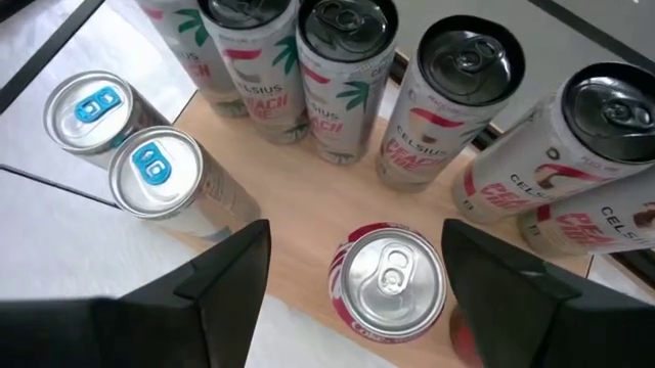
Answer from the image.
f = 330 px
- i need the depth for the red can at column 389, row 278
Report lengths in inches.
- 6.6 in
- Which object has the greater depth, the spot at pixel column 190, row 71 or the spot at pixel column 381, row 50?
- the spot at pixel column 190, row 71
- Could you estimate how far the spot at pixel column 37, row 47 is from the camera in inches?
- 16.5 in
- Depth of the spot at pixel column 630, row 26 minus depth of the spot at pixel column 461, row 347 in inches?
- 38.6 in
